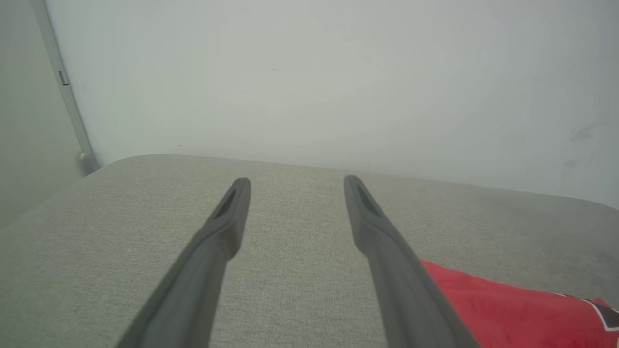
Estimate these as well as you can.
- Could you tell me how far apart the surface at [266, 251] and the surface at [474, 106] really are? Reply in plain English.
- Best guess: 61.7 cm.
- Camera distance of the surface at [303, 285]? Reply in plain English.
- About 23.7 cm from the camera.
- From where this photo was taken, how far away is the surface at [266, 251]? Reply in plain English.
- About 27.0 cm.
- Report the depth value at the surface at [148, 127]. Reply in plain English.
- The depth is 66.2 cm.
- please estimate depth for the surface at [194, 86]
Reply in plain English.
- The camera is 60.3 cm from the surface at [194, 86].
